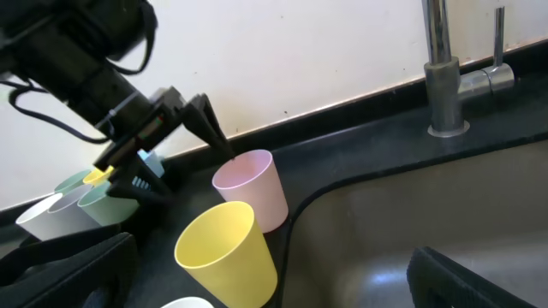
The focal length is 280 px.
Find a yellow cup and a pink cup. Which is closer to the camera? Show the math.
Yellow cup: pixel (219, 246), depth ≈ 27.3 cm
Pink cup: pixel (253, 185), depth ≈ 30.0 cm
Depths: 27.3 < 30.0
Answer: yellow cup
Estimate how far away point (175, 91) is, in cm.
30.1
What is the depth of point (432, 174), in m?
0.335
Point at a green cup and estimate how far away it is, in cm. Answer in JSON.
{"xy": [109, 210], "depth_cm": 42.6}
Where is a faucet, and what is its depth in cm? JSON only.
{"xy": [451, 88], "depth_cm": 33.1}
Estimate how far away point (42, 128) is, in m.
0.597
